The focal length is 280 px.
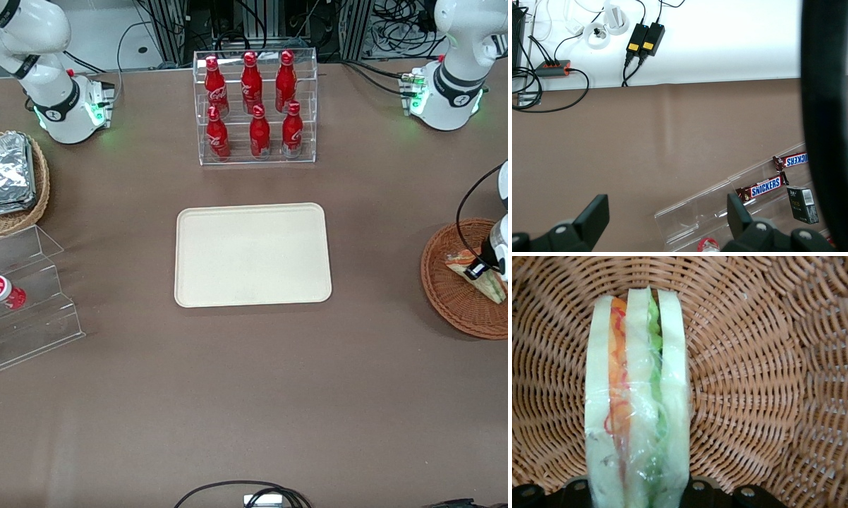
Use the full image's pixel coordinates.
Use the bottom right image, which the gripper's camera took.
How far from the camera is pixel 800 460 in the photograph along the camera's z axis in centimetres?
19.7

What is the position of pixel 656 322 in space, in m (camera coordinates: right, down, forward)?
(-0.012, -0.030, 0.142)

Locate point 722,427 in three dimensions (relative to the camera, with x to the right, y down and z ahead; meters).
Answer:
(0.029, 0.031, 0.197)

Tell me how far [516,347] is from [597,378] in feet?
0.35

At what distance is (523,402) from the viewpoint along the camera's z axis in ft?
0.66

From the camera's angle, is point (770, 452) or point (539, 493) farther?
point (770, 452)

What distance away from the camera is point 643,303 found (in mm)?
145

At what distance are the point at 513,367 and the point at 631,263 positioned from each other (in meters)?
0.11

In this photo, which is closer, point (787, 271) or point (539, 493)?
point (539, 493)

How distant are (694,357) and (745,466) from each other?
0.09 meters

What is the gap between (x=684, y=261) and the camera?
7.06 inches

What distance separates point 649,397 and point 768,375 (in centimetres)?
10.2

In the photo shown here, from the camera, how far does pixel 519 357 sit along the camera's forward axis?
0.19 m

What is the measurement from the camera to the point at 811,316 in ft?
0.57

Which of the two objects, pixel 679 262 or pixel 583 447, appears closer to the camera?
pixel 679 262

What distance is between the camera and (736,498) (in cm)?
11.3

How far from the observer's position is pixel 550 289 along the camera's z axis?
0.18 meters
